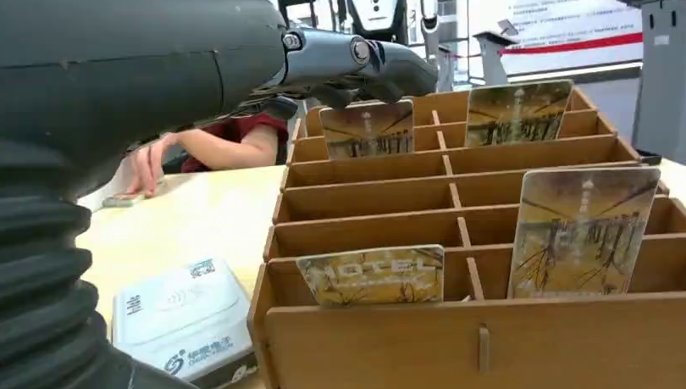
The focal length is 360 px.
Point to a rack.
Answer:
[452, 338]

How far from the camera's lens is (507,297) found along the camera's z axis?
173 millimetres

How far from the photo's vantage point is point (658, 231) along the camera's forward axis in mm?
176

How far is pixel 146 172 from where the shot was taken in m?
0.578

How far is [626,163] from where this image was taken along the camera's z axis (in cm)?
19.0
